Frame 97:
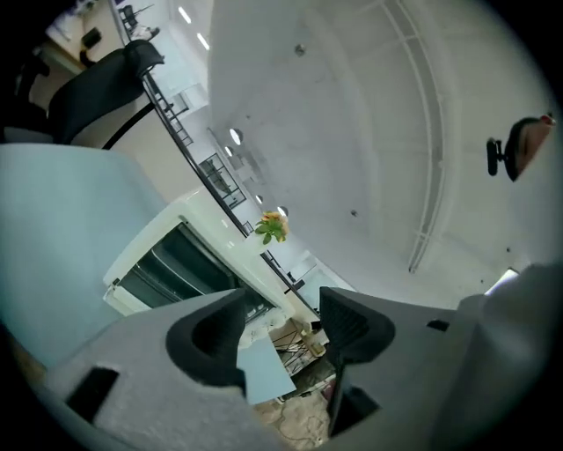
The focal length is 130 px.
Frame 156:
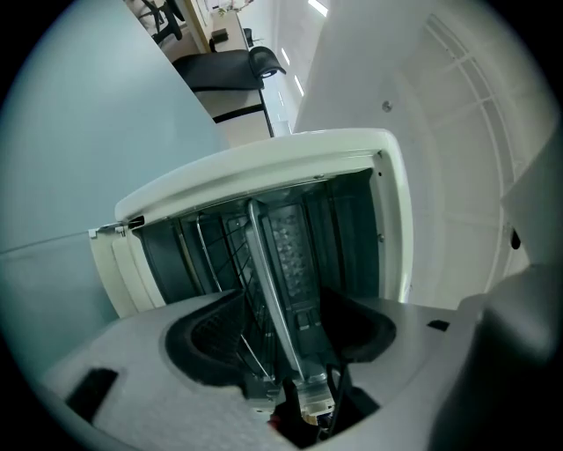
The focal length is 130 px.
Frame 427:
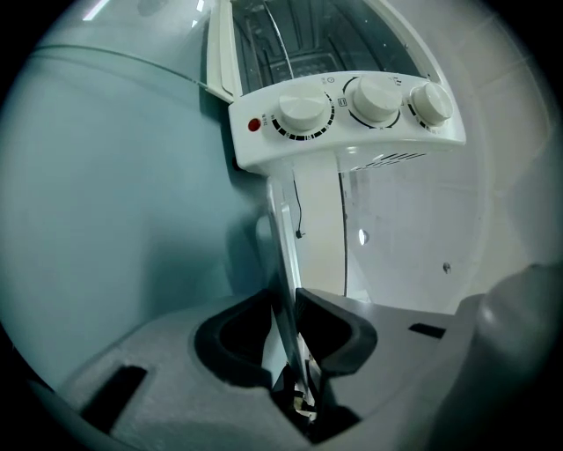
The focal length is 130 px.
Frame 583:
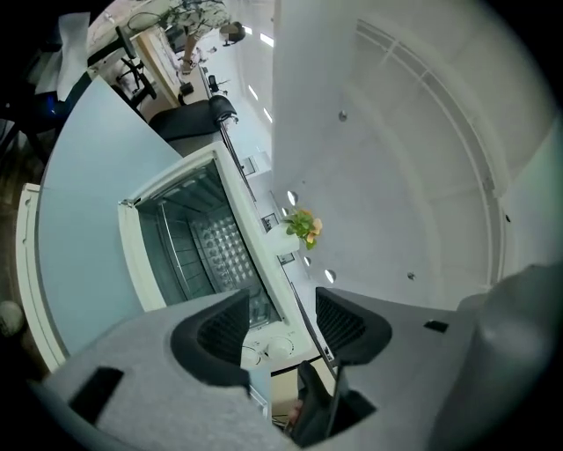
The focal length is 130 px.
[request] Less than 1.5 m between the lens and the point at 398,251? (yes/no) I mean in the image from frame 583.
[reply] no
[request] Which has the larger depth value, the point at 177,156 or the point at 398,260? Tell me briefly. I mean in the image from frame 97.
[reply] The farther one is the point at 398,260.
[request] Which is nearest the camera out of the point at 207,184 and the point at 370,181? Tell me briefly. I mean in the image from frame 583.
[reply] The point at 207,184 is the nearer one.
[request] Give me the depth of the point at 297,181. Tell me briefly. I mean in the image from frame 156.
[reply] The camera is 0.10 m from the point at 297,181.
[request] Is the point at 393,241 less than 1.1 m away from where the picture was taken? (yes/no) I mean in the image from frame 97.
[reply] no
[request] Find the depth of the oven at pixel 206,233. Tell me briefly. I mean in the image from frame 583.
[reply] It's roughly 0.44 m from the lens.
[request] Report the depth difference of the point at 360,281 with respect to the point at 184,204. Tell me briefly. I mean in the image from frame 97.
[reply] My estimate is 2.69 m.
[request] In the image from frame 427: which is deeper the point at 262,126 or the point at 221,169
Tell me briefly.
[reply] The point at 221,169, it's more distant.
